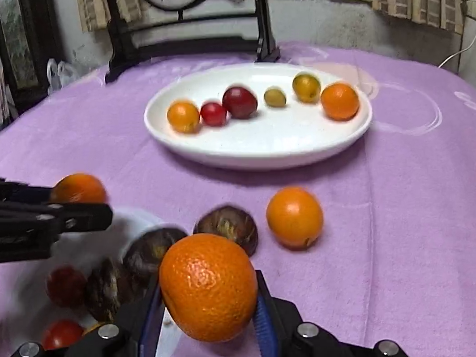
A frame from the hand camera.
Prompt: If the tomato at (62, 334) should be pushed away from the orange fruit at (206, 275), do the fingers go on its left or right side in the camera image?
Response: Right.

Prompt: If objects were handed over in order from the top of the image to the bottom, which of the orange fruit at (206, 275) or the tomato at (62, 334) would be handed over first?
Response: The orange fruit.

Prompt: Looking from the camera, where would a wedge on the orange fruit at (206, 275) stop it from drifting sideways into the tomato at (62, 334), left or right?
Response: Left.

